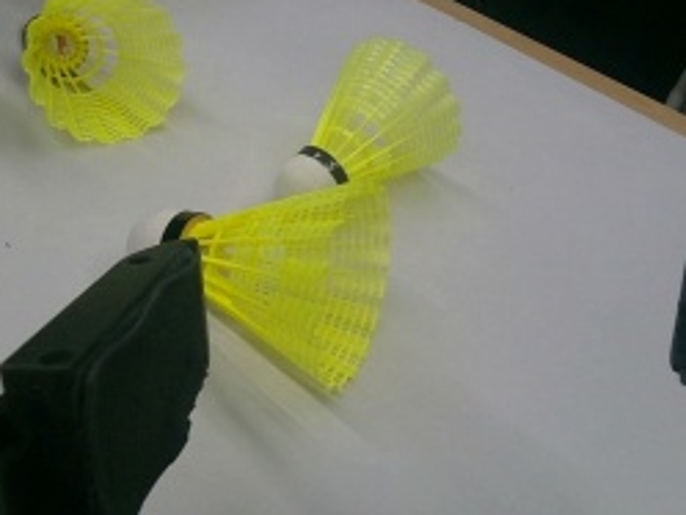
[INFO] point (12, 15) depth estimate (centimeters): 32.5
[INFO] camera range to point (486, 442) (centimeters): 18.3
[INFO] estimated 3D distance, point (12, 15) to point (486, 442) (centimeters): 32.0
[INFO] lens-to-point (320, 194) distance (centimeters): 17.1
[INFO] deeper of point (560, 150) and point (106, 243): point (560, 150)
